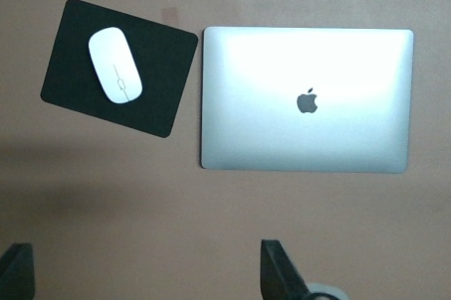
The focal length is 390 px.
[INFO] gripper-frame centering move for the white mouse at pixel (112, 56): Left by 79 millimeters, up by 97 millimeters.
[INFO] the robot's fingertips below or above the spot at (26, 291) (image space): Above.
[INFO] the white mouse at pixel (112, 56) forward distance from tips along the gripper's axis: 403 millimeters.
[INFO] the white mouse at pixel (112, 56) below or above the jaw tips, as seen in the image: Above.
